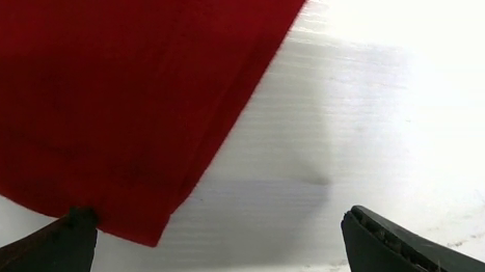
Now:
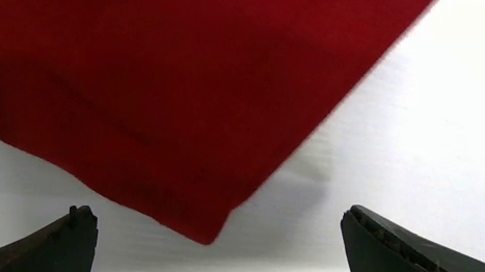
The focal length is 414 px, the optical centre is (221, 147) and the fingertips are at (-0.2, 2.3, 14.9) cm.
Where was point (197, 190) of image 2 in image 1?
[132, 195]
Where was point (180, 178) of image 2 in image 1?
[112, 186]
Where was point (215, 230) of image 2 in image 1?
[158, 232]
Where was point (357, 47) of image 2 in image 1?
[255, 26]
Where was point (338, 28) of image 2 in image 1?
[229, 10]
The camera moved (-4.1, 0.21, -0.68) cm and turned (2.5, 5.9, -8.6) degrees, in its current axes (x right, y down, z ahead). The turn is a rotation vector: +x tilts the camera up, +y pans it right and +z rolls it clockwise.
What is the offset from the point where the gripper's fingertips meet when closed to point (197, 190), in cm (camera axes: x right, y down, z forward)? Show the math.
Same point in image 1: (132, 195)
Lens distortion: small
Without the rotation = (132, 195) rotated by (-2.5, -5.9, 8.6) degrees = (78, 197)
Disparity in x = 78 - 197 = -119 px
Pixels from centre = 78 - 221 = -143 px
Depth = (focal length × move right - pixels from centre × move ahead) / disparity = (414 × (-4.1) - (-143) × (-0.68)) / (-119) = (-1697.4 - 97.24) / (-119) = -1794.64 / (-119) = 15.1 cm
Right of the camera = (x - centre x) × depth / focal length = (197 - 221) × 15.1 / 414 = -0.9 cm
Down from the camera = (y - centre y) × depth / focal length = (190 - 147) × 15.1 / 414 = 1.6 cm
From the fingertips = (right, down, depth) - fingertips = (-0.9, 1.6, 15.1) - (-0.2, 2.3, 14.9) = (-0.7, -0.7, 0.2) cm
Is that point where the fingertips would close? maybe
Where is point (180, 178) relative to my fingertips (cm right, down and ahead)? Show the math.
Same point in image 1: (112, 186)
Lens distortion: small
Without the rotation = (112, 186) rotated by (-2.5, -5.9, 8.6) degrees = (58, 185)
Disparity in x = 58 - 180 = -122 px
Pixels from centre = 58 - 221 = -163 px
Depth = (focal length × move right - pixels from centre × move ahead) / disparity = (414 × (-4.1) - (-163) × (-0.68)) / (-122) = (-1697.4 - 110.84) / (-122) = -1808.24 / (-122) = 14.8 cm
Right of the camera = (x - centre x) × depth / focal length = (180 - 221) × 14.8 / 414 = -1.5 cm
Down from the camera = (y - centre y) × depth / focal length = (178 - 147) × 14.8 / 414 = 1.1 cm
From the fingertips = (right, down, depth) - fingertips = (-1.5, 1.1, 14.8) - (-0.2, 2.3, 14.9) = (-1.3, -1.2, -0.1) cm
Is that point where the fingertips would close? maybe
